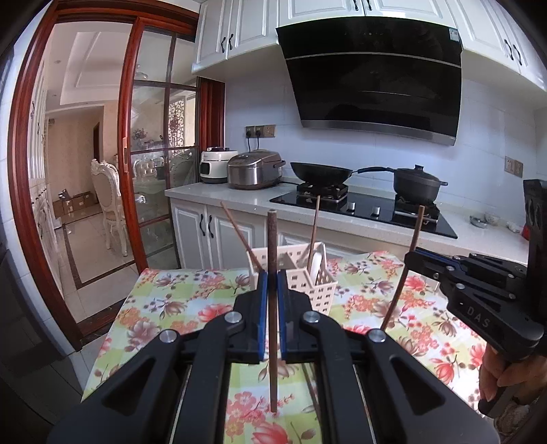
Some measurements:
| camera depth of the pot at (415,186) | 28 in |
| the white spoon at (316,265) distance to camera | 15 in |
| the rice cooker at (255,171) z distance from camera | 45 in |
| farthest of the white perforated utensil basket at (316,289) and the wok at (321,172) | The wok |
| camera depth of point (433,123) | 29 in |
